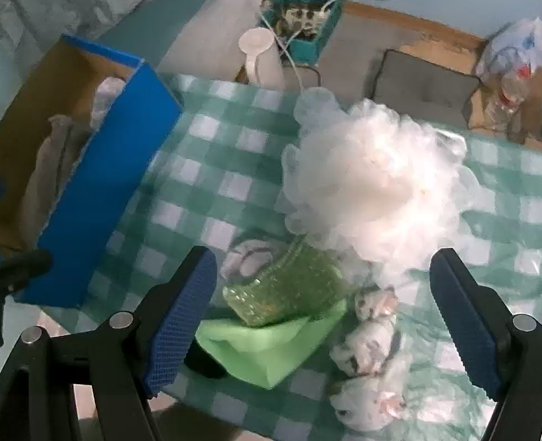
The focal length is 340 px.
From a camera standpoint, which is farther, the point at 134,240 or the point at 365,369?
the point at 134,240

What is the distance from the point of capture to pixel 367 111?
0.860 ft

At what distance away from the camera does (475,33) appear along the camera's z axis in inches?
39.62

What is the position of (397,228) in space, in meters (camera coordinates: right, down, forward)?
(0.096, 0.008, 0.248)

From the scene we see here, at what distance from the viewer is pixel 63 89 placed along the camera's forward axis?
437 millimetres

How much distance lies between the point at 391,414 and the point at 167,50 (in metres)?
0.936

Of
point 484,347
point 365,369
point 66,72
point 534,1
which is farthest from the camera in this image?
point 534,1

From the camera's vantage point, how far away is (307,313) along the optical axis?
12.34 inches

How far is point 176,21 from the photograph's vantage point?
0.789 m

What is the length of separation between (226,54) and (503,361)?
1198 mm

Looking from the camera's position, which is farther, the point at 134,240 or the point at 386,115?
the point at 134,240

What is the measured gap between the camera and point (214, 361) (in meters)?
0.313

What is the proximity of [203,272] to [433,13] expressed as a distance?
137.4cm

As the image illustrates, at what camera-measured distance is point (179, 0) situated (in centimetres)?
75.4

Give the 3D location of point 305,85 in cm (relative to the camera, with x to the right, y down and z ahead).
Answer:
(12.0, -49.2, 117.0)

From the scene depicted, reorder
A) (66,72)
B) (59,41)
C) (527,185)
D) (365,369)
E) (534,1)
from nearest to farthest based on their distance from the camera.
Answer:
(365,369), (527,185), (59,41), (66,72), (534,1)

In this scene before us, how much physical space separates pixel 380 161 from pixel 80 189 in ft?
0.955

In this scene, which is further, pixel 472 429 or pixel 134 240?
pixel 134 240

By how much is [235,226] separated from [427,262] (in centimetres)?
20.1

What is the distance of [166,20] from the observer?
2.485 ft

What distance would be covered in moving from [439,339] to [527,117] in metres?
0.931

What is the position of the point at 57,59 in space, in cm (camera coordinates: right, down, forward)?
(-33.5, -21.9, 39.9)

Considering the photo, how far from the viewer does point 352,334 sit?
286 mm
